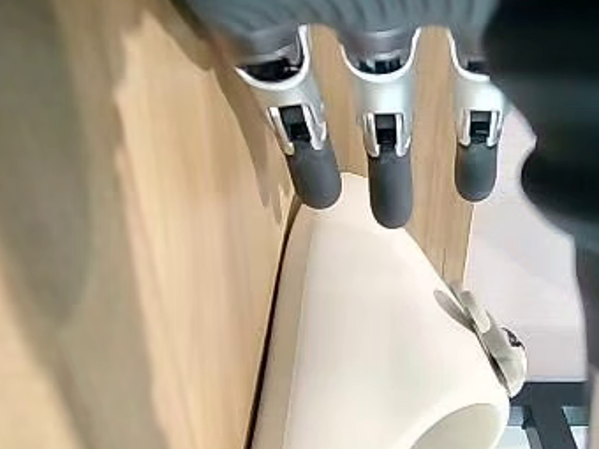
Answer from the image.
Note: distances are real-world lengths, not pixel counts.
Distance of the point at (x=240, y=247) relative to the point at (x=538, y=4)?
around 0.08 m
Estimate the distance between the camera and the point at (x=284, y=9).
around 0.07 m
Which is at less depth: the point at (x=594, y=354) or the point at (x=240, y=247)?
the point at (x=594, y=354)
